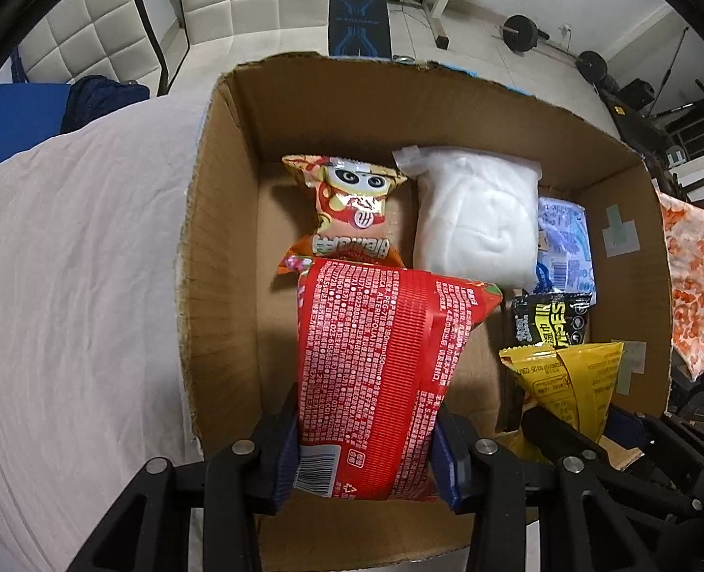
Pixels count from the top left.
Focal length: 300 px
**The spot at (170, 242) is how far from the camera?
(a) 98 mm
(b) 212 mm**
(b) 212 mm

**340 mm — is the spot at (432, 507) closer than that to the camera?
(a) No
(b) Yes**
(b) Yes

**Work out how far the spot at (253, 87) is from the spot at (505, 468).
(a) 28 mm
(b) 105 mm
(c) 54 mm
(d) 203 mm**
(d) 203 mm

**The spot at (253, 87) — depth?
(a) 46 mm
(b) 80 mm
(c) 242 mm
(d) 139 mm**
(d) 139 mm

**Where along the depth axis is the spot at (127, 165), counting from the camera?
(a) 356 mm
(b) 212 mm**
(b) 212 mm

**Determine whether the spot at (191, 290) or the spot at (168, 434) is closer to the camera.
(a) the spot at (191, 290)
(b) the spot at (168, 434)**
(a) the spot at (191, 290)

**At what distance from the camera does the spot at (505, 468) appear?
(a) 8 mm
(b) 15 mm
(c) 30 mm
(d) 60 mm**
(d) 60 mm

